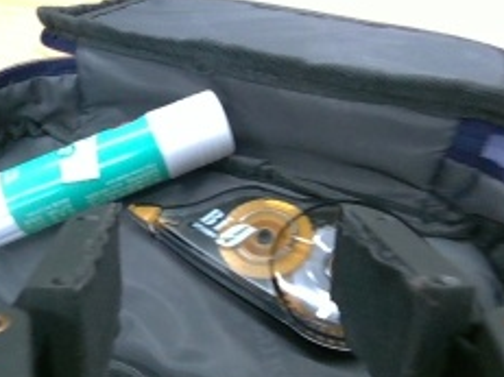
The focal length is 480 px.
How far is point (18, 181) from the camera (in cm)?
16.4
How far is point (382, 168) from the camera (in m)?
0.162
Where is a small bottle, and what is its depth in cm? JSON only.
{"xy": [142, 151], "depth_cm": 16.4}
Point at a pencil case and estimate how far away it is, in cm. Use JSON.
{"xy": [393, 116], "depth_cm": 14.8}
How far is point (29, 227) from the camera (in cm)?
16.7
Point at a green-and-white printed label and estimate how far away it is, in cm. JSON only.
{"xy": [110, 164], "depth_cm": 16.3}
